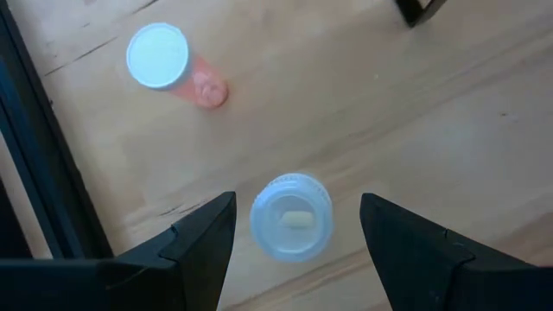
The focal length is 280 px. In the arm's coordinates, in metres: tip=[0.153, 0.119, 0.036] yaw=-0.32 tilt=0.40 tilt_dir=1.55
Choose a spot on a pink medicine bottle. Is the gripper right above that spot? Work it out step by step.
Pink medicine bottle: pixel (171, 70)
Going straight down, the gripper lands at: (308, 191)
Gap right in the image ≈ -0.054 m
Gap up in the image ≈ 0.055 m
Image right, in the arm's axes = (cos(yaw), sin(yaw)) = (cos(-0.32), sin(-0.32)) = (0.949, -0.315)
Image up, in the arm's axes = (-sin(yaw), cos(yaw)) = (0.315, 0.949)
Move = gap right × image right + gap up × image up = -0.054 × (0.949, -0.315) + 0.055 × (0.315, 0.949) = (-0.034, 0.069) m
New position = tip + move = (0.153, 0.119) + (-0.034, 0.069) = (0.119, 0.188) m
Length of the move = √((-0.034)² + 0.069²) = 0.077 m
Lined up (within 0.02 m)? 0.077 ≥ 0.02, so no
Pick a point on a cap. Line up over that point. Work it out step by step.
Cap: pixel (158, 51)
Going straight down, the gripper lands at: (308, 191)
Gap right in the image ≈ -0.060 m
Gap up in the image ≈ 0.062 m
Image right, in the arm's axes = (cos(yaw), sin(yaw)) = (cos(-0.32), sin(-0.32)) = (0.949, -0.315)
Image up, in the arm's axes = (-sin(yaw), cos(yaw)) = (0.315, 0.949)
Move = gap right × image right + gap up × image up = -0.060 × (0.949, -0.315) + 0.062 × (0.315, 0.949) = (-0.037, 0.078) m
New position = tip + move = (0.153, 0.119) + (-0.037, 0.078) = (0.116, 0.197) m
Length of the move = √((-0.037)² + 0.078²) = 0.086 m
Lined up before the move (within 0.02 m)? 0.086 ≥ 0.02, so no
